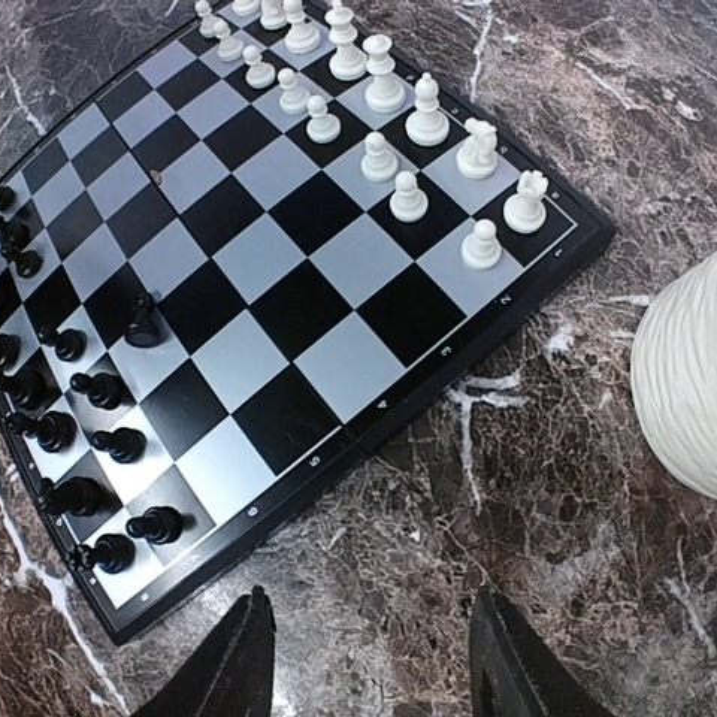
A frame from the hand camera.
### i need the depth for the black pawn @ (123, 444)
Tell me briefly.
Looks like 19.5 cm.

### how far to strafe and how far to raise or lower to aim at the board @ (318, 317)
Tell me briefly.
Adjust 2.1 cm left and 1.4 cm up.

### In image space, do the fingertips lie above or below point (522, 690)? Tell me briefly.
In the frame, the fingertips are above point (522, 690).

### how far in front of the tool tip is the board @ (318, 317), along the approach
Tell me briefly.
Looks like 12.9 cm.

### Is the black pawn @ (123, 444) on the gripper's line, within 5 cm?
No

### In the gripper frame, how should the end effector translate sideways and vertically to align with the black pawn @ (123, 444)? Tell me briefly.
You'd move 10.4 cm left and 2.9 cm down.

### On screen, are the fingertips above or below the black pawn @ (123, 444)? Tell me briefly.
The fingertips appear below the black pawn @ (123, 444) in the photo.

